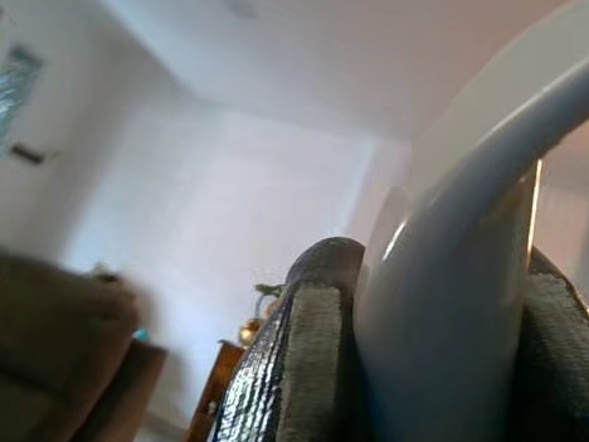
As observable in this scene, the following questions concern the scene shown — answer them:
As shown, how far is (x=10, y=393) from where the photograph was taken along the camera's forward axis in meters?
0.848

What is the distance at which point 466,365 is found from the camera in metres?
0.058

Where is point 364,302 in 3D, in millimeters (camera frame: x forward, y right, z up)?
(60, 8, -10)

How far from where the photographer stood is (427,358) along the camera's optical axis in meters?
0.058

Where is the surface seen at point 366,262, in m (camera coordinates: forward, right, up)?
(0.060, 0.009, -0.005)

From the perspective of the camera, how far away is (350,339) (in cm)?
6.2

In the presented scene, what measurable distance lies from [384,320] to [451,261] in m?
0.011

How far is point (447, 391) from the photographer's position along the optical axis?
0.196 feet

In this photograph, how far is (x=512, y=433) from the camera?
5.9 centimetres

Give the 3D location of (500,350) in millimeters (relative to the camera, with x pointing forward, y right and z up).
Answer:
(58, 24, -15)

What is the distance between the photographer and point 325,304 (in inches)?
2.55

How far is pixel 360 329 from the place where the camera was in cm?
6.0

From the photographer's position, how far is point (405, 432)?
0.062m
